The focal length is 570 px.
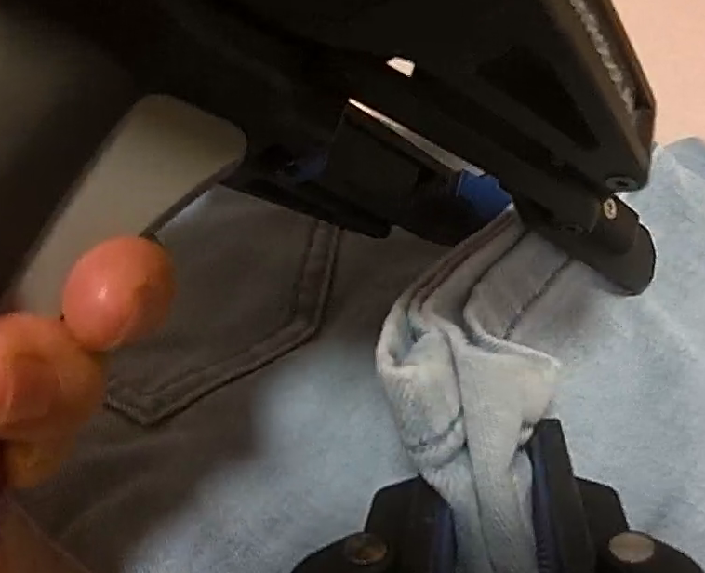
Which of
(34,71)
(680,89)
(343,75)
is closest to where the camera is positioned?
(34,71)

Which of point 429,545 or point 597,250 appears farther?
point 597,250

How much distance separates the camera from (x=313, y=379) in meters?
0.15

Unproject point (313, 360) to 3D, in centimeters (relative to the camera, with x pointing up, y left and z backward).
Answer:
(-2.0, 1.1, -15.4)

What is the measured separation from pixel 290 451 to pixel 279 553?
2.6cm

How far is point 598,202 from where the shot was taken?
0.373 feet

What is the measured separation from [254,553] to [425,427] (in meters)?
0.05

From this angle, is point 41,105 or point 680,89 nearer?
point 41,105

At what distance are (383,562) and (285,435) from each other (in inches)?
2.58

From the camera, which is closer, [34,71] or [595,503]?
[34,71]

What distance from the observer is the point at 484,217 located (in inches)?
5.82

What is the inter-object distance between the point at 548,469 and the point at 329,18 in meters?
0.09

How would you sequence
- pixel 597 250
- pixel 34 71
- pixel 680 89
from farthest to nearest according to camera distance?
pixel 680 89 → pixel 597 250 → pixel 34 71

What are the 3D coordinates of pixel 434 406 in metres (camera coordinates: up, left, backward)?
(-0.024, -0.016, -0.111)

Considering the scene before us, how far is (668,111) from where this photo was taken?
0.761 ft

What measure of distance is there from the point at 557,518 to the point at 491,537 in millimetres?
19

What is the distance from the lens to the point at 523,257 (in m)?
0.14

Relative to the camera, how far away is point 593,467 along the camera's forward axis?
0.412 feet

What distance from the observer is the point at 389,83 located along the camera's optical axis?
0.08 m

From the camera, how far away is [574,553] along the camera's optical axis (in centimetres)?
7.8

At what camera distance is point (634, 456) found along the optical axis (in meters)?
0.12

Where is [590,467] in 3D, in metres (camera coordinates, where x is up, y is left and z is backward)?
(-0.045, -0.056, -0.126)

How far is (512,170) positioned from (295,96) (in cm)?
4.6
